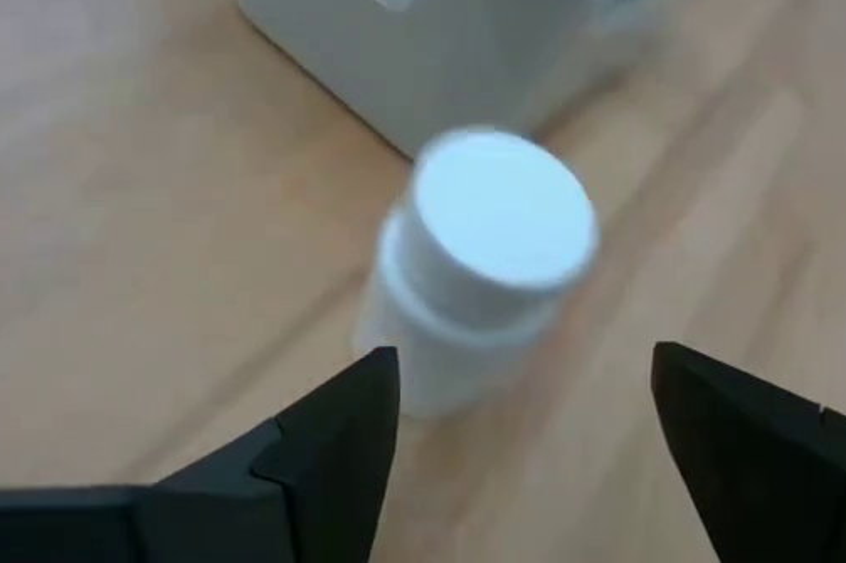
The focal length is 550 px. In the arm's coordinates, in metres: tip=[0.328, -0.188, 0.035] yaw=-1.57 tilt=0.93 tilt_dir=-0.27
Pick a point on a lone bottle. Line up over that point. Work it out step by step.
Lone bottle: pixel (485, 261)
Where the gripper would land: (496, 381)
Offset right in the image ≈ -0.017 m
Offset up in the image ≈ 0.006 m
Image right, in the arm's axes = (cos(yaw), sin(yaw)) = (cos(-1.57), sin(-1.57)) = (0.001, -1.000)
Image up, in the arm's axes = (-sin(yaw), cos(yaw)) = (1.000, 0.001)
Move = offset right × image right + offset up × image up = -0.017 × (0.001, -1.000) + 0.006 × (1.000, 0.001) = (0.006, 0.017) m
New position = tip + move = (0.328, -0.188) + (0.006, 0.017) = (0.334, -0.171) m
Distance to move = √(0.006² + 0.017²) = 0.018 m
Lined up to begin with (within 0.02 m)? 0.018 < 0.02, so yes
